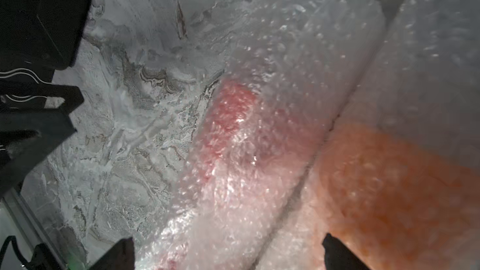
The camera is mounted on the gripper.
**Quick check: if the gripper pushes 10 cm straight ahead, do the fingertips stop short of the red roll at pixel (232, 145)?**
no

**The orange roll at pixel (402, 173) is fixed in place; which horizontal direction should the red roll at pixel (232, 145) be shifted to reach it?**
right

